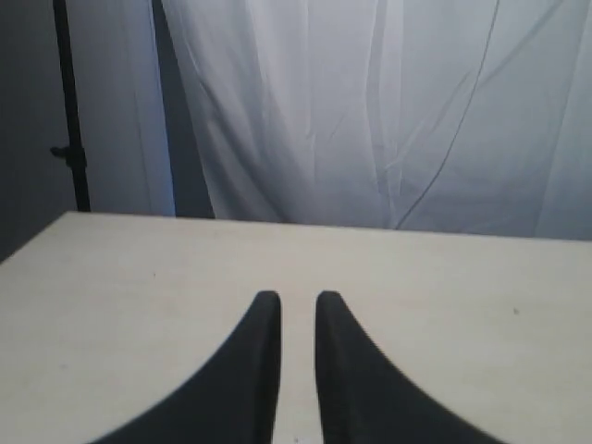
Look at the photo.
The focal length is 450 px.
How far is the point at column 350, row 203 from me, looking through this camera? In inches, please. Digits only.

33.8

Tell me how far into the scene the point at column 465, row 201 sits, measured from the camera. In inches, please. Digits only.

32.3

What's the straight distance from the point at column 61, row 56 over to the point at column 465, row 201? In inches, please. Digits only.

28.0

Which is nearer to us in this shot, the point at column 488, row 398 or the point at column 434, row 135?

point at column 488, row 398

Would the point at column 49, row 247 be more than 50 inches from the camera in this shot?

No

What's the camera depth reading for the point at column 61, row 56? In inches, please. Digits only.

27.9

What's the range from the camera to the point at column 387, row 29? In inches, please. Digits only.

28.0

